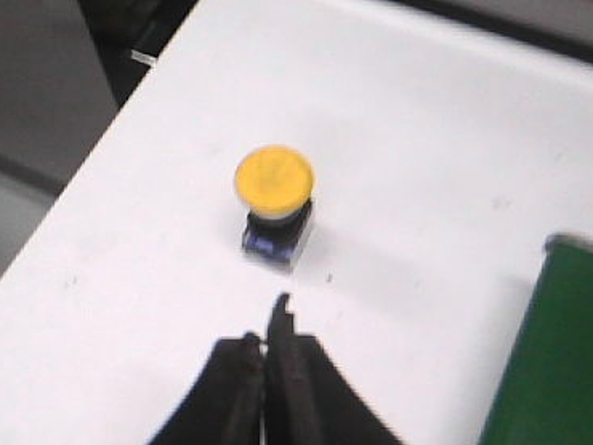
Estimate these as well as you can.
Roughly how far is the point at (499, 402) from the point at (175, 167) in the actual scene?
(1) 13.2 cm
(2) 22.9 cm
2
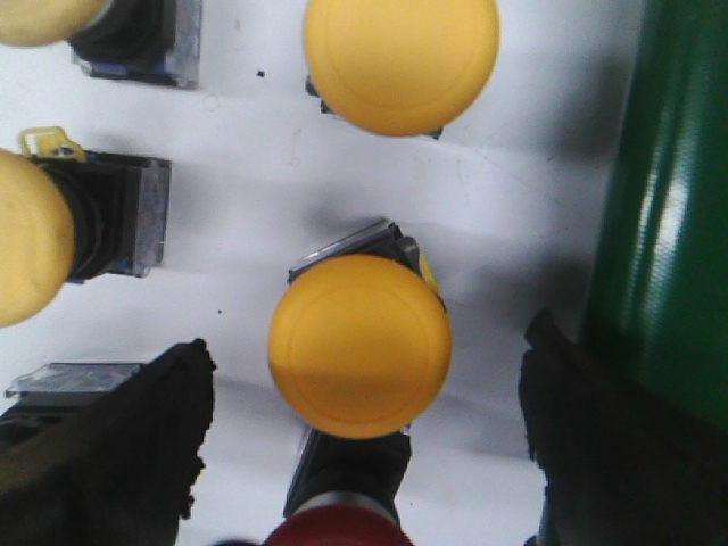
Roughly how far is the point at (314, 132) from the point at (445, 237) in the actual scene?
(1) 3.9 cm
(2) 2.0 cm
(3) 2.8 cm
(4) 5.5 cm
4
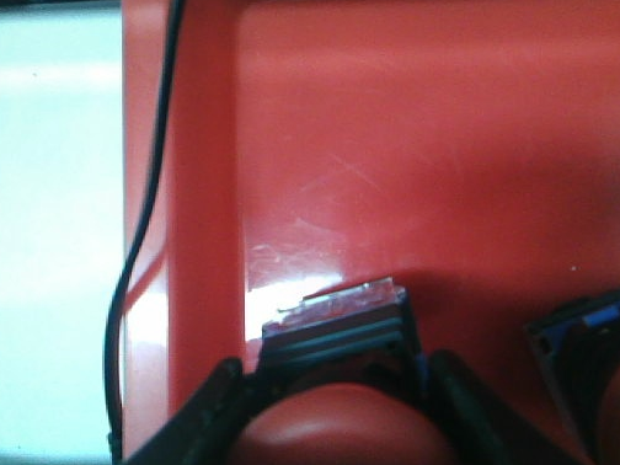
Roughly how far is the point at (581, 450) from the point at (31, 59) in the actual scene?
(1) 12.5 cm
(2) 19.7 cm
2
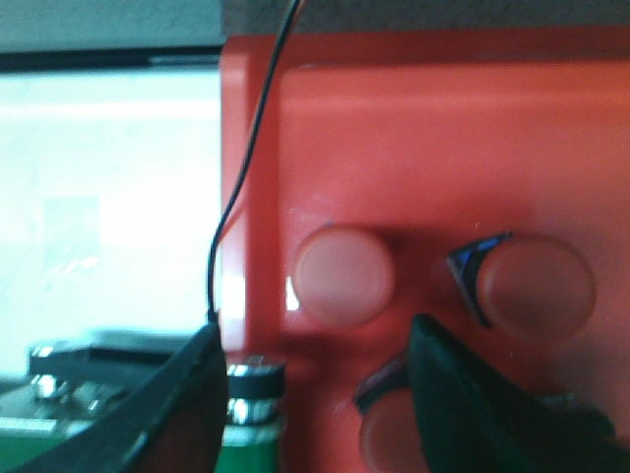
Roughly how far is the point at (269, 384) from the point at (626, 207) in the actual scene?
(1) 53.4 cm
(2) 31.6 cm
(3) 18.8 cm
3
